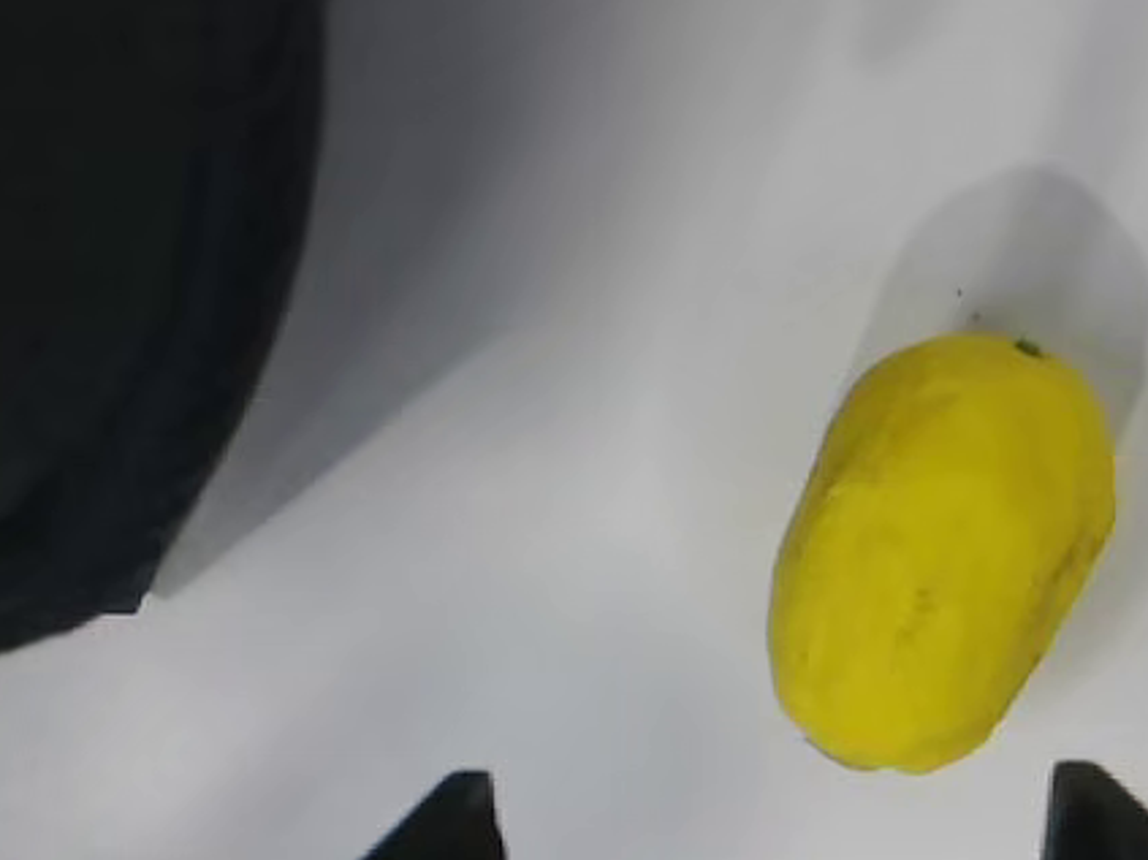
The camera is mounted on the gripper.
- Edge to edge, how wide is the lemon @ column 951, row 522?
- I'd estimate 0.042m.
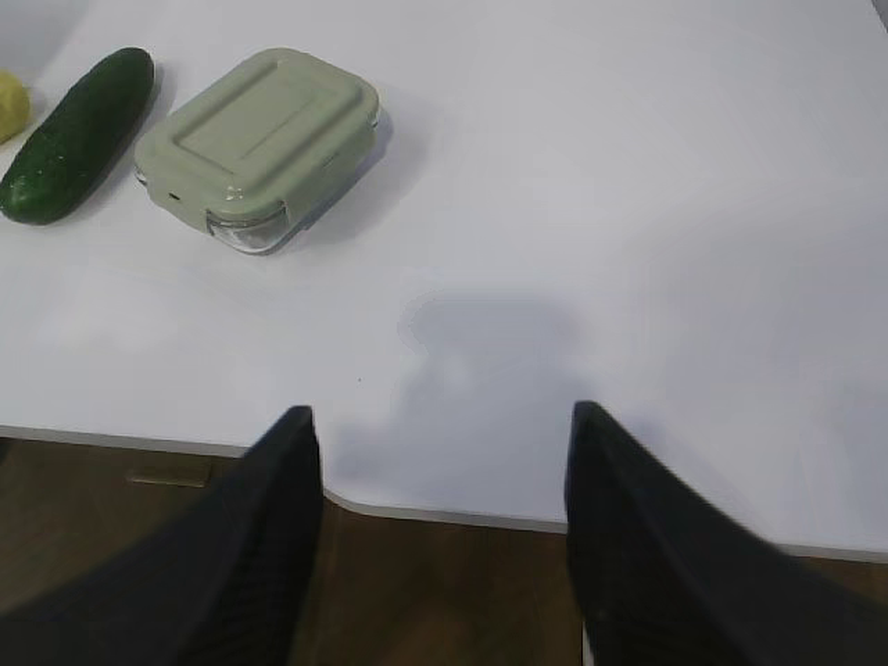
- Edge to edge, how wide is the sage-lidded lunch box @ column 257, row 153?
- I'd estimate 0.138m.
